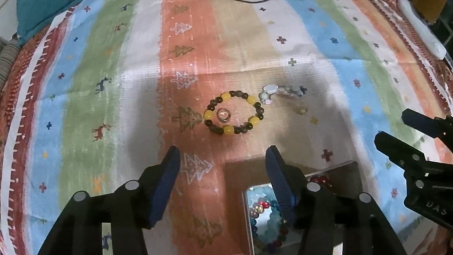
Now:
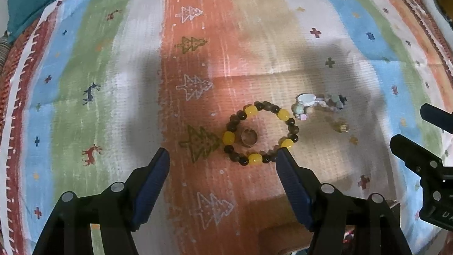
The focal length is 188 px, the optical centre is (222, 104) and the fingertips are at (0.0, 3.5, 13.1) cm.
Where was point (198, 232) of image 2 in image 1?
[183, 186]
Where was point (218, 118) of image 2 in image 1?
[201, 101]
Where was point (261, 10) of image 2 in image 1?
[238, 24]
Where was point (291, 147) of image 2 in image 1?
[257, 123]
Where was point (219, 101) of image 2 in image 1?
[201, 90]
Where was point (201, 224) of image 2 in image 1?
[187, 180]
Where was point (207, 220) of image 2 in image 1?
[191, 175]
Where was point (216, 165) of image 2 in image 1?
[199, 134]
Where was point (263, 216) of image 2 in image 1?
[237, 176]
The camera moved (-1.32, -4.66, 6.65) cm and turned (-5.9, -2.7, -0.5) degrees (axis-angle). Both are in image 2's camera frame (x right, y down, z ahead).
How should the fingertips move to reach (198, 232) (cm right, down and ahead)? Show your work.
Match in image 1: (183, 186)
Lens distortion: too large to triangulate
Depth by eye ≈ 14.8 cm
Right of the camera ≈ -2.3 cm
Down from the camera ≈ 12.3 cm
Offset = (right, down, depth) − fingertips = (-2.3, 12.3, 14.8) − (0.0, 3.5, 13.1) = (-2.3, 8.8, 1.7) cm
Between the fingers? no
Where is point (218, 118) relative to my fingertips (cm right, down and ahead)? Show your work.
Match in image 1: (201, 101)
Lens distortion: small
Without the rotation = (201, 101) rotated by (5.9, 2.7, 0.5) degrees = (210, 81)
Parallax in y = 81 − 118 = -37 px
Pixels from centre = 81 − 104 = -23 px
Depth = (focal length × move down − pixels from centre × move ahead) / parallax = (188 × (-4.66) − (-23) × 6.65) / (-37) = (-876.08 − (-152.95)) / (-37) = -723.13 / (-37) = 19.5 cm
Right of the camera = (x − centre x) × depth / focal length = (218 − 222) × 19.5 / 188 = -0.4 cm
Down from the camera = (y − centre y) × depth / focal length = (118 − 104) × 19.5 / 188 = 1.5 cm
Offset = (right, down, depth) − fingertips = (-0.4, 1.5, 19.5) − (0.0, 3.5, 13.1) = (-0.4, -2.0, 6.4) cm
Between the fingers? no
